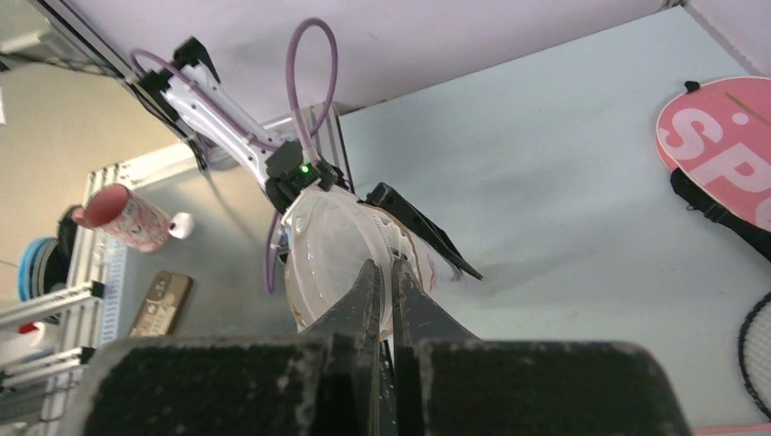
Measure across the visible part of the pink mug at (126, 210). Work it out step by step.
True span: about 8.7 cm
Endpoints: (115, 238), (135, 192)
Span in the image = sqrt((135 - 115)^2 + (238 - 192)^2) = 50 px
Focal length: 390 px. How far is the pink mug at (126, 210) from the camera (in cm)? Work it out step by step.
Distance = focal length * true span / span in the image = 390 * 8.7 / 50 = 67.9 cm
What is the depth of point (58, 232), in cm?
101.5
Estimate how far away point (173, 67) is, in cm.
47.0
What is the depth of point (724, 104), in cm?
61.8
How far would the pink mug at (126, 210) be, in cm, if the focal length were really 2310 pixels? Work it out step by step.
Distance = focal length * true span / span in the image = 2310 * 8.7 / 50 = 401.9 cm
